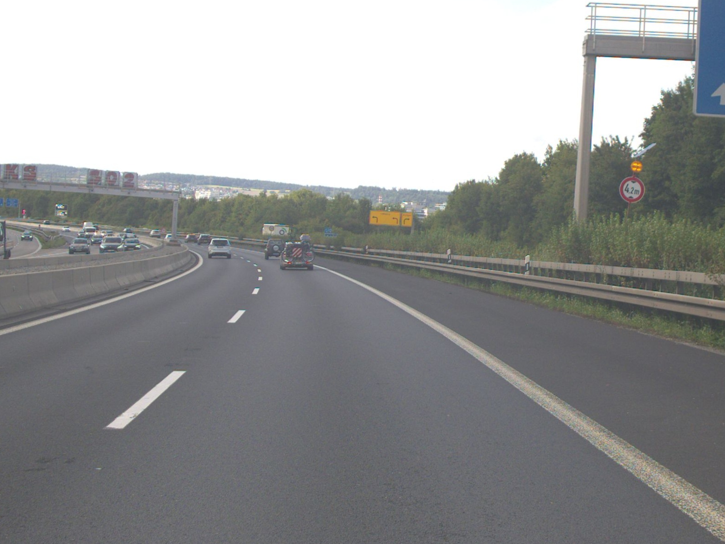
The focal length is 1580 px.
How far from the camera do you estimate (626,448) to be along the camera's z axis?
12.0 m

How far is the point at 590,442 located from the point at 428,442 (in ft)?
4.18

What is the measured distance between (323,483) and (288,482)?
0.28 meters

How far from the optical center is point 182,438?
12482 millimetres

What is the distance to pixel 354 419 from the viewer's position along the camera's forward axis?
14038 mm

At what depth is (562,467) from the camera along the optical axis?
36.2ft

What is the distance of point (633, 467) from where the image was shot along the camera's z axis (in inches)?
434

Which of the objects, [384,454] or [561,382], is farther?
[561,382]

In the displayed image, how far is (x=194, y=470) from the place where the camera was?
1079 centimetres

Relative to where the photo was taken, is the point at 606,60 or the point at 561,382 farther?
the point at 606,60

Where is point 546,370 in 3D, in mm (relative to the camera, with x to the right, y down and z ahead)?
(2248, 1197, 19345)

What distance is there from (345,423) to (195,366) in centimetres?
619

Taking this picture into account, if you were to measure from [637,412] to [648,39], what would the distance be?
3481 cm

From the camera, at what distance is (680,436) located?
1295 cm

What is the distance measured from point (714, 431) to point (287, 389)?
5066 millimetres

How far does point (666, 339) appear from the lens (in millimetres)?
25794

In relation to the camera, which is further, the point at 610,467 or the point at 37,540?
the point at 610,467

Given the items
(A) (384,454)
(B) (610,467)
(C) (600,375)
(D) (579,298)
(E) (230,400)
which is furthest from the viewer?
(D) (579,298)

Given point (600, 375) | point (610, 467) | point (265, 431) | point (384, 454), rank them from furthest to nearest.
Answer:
point (600, 375) > point (265, 431) > point (384, 454) > point (610, 467)

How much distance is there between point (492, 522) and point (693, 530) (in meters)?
1.10

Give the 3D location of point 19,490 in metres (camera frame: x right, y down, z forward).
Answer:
(-2.11, 1.33, 9.76)

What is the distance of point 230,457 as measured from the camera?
11.4m

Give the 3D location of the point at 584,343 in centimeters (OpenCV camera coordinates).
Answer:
(352, 112, 2507)
